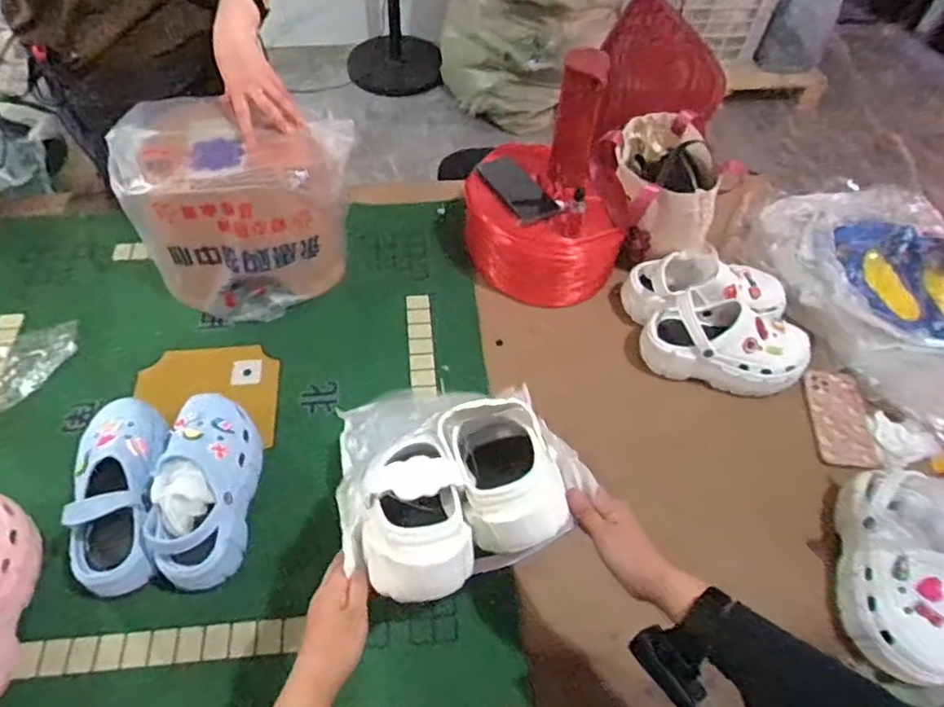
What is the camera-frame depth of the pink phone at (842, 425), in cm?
97.2
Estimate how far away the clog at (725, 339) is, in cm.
97.9
